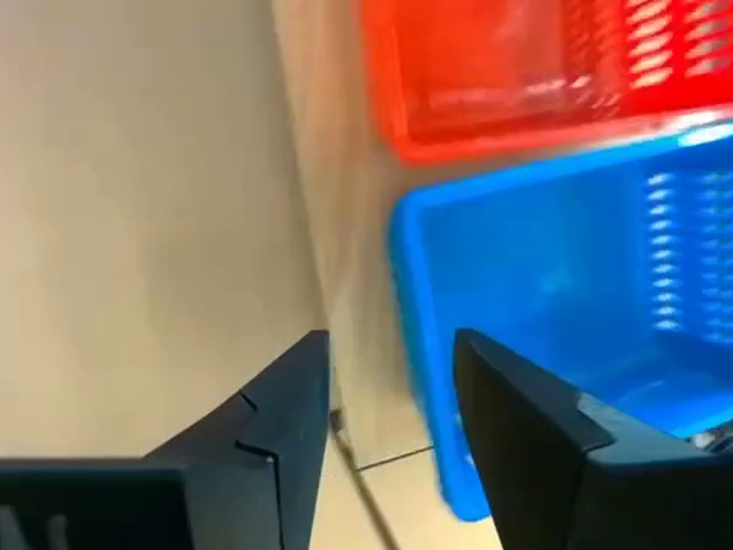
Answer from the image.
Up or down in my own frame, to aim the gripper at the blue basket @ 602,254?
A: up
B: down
B: down
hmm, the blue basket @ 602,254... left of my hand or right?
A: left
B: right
B: right
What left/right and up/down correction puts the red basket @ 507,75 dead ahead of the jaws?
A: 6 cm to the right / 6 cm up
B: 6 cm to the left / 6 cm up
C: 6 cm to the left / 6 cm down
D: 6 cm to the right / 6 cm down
A: 6 cm to the right / 6 cm up
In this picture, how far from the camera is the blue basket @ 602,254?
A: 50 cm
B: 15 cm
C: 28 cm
C: 28 cm
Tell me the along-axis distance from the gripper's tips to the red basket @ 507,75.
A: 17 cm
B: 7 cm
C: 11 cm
A: 17 cm
